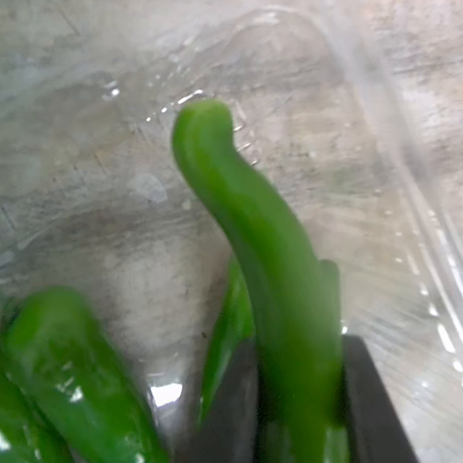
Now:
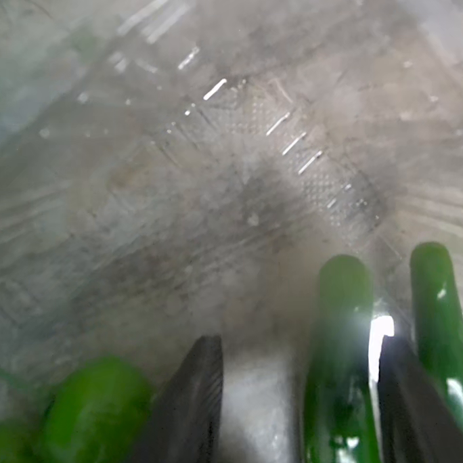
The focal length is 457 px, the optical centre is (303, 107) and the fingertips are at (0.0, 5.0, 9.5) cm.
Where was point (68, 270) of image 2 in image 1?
[29, 216]
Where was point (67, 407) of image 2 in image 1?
[27, 321]
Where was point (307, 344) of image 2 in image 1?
[210, 311]
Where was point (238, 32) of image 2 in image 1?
[204, 63]
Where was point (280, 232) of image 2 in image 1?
[205, 218]
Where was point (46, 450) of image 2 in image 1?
[6, 348]
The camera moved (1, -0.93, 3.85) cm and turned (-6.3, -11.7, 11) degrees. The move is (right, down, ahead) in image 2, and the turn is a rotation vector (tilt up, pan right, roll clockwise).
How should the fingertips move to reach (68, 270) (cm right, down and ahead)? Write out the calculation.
In image 1: (29, 216)
Lens distortion: small
Without the rotation = (29, 216) rotated by (6.3, 11.7, -11) degrees = (165, 193)
Disparity in x = 165 - 68 = 97 px
Pixels from centre = 165 - 303 = -138 px
Depth = (focal length × move right - pixels from centre × move ahead) / disparity = (457 × 1 - (-138) × 3.85) / 97 = (457 - (-531.3)) / 97 = 988.3 / 97 = 10.2 cm
Right of the camera ≈ -5.3 cm
Down from the camera ≈ 3.4 cm
Offset = (right, down, depth) - fingertips = (-5.3, 3.4, 10.2) - (0.0, 5.0, 9.5) = (-5.3, -1.6, 0.7) cm
Between the fingers? no
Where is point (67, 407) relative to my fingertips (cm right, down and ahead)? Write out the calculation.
In image 1: (27, 321)
Lens distortion: small
Without the rotation = (27, 321) rotated by (6.3, 11.7, -11) degrees = (185, 282)
Disparity in y = 282 - 407 = -125 px
Pixels from centre = 282 - 107 = 175 px
Depth = (focal length × move down - pixels from centre × move ahead) / disparity = (457 × (-0.93) - 175 × 3.85) / (-125) = (-425.01 - 673.75) / (-125) = -1098.76 / (-125) = 8.8 cm
Right of the camera ≈ -4.6 cm
Down from the camera ≈ 5.4 cm
Offset = (right, down, depth) - fingertips = (-4.6, 5.4, 8.8) - (0.0, 5.0, 9.5) = (-4.6, 0.4, -0.7) cm
Between the fingers? maybe
